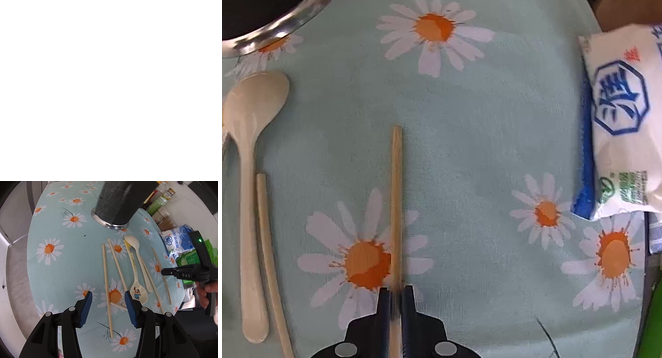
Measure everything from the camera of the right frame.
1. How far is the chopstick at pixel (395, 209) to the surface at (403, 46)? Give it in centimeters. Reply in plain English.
A straight line from the chopstick at pixel (395, 209) to the surface at (403, 46) would be 8.9 centimetres long.
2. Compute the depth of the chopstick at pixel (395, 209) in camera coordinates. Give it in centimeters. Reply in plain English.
The distance from the camera to the chopstick at pixel (395, 209) is 12.6 centimetres.
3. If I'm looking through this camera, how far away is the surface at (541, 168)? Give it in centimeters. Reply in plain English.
Along the camera's viewing axis, the surface at (541, 168) is 13.5 centimetres out.
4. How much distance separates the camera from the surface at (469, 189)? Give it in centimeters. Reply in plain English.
From the lens, the surface at (469, 189) is about 13.0 centimetres away.
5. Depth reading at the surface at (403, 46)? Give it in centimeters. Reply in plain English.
The distance from the camera to the surface at (403, 46) is 14.0 centimetres.
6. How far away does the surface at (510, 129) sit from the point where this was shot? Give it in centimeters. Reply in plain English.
The estimated depth of the surface at (510, 129) from the camera is 13.7 centimetres.
